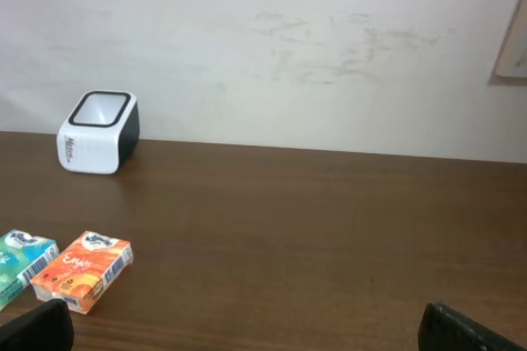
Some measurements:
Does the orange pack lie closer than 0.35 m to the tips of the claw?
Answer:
Yes.
